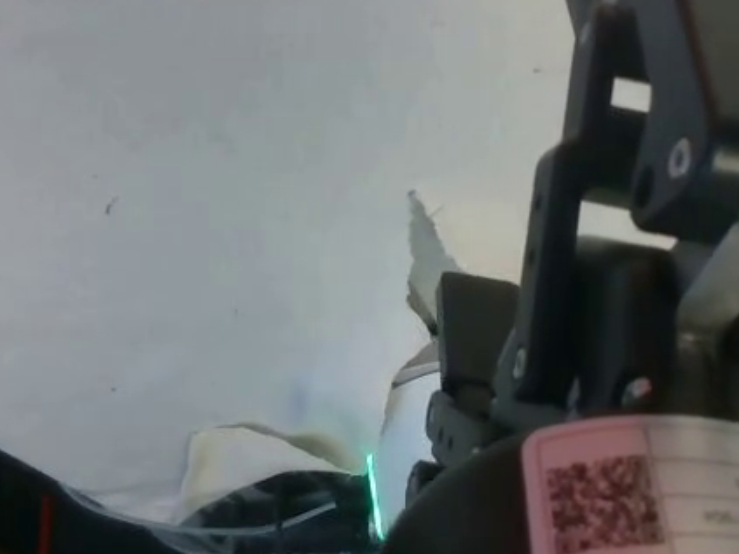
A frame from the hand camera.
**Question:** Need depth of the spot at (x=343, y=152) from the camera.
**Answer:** 0.523 m.

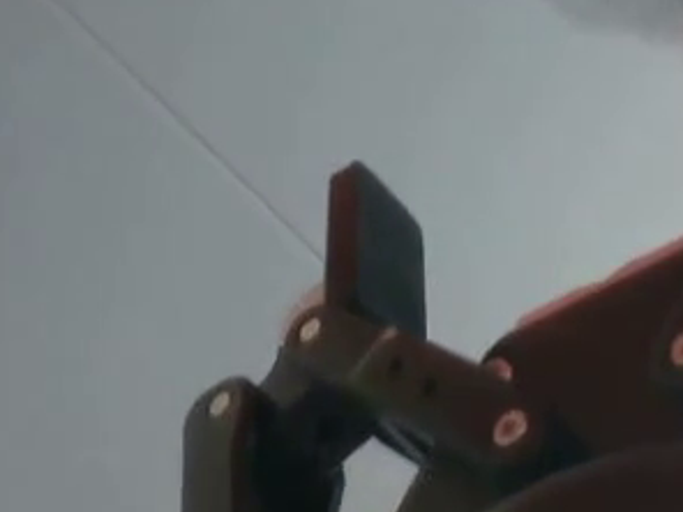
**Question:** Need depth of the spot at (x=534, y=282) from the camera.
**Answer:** 1.394 m.

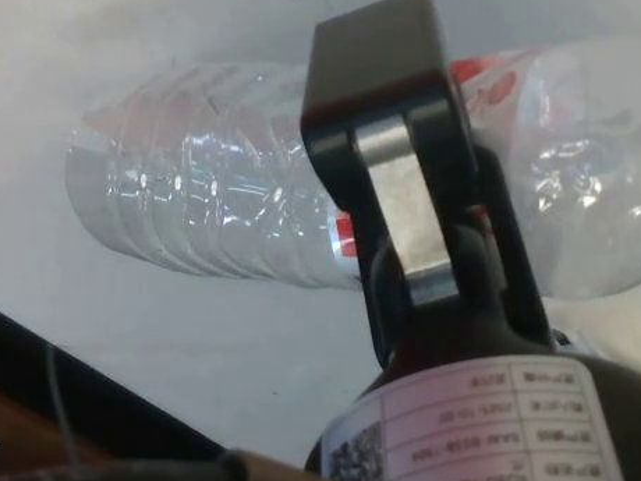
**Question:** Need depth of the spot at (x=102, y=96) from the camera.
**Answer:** 0.484 m.

